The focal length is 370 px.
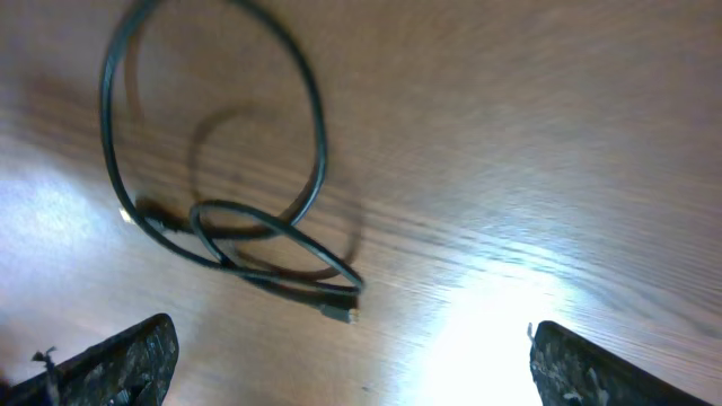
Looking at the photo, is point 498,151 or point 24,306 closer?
point 498,151

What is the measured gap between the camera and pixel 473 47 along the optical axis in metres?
0.171

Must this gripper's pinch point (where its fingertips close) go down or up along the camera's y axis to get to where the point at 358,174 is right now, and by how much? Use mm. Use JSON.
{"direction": "up", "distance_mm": 51}

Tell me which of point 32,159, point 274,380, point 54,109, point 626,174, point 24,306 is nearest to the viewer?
point 626,174

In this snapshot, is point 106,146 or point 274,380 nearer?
point 106,146

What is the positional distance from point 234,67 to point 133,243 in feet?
0.531

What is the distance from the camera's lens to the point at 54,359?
36.4cm

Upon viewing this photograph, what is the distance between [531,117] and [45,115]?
0.973ft

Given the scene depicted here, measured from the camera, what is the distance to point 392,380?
0.910 ft

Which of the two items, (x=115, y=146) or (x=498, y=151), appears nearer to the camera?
(x=498, y=151)

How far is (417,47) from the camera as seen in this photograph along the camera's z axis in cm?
17.6

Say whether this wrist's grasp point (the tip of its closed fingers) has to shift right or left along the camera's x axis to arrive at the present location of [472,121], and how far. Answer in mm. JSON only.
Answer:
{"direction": "right", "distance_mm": 58}

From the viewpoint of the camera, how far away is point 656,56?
0.518ft

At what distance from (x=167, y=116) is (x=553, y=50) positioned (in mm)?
212

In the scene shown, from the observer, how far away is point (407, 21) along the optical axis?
172 mm

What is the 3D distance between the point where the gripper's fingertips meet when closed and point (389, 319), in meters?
0.165

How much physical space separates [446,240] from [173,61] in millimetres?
187

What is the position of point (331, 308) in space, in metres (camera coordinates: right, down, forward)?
(-0.019, 0.074, 0.255)

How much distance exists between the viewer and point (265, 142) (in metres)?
0.214

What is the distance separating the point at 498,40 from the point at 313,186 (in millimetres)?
123

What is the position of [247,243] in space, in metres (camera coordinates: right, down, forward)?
(-0.075, 0.027, 0.248)

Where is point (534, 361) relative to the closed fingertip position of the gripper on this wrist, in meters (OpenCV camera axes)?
(0.046, 0.007, 0.000)

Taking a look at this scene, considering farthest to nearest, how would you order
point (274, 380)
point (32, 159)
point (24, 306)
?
point (24, 306), point (274, 380), point (32, 159)

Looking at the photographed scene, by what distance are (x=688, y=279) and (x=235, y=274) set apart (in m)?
0.276

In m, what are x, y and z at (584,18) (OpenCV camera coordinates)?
(0.098, -0.080, 0.157)

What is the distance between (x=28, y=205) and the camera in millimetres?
278

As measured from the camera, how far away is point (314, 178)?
0.713 feet
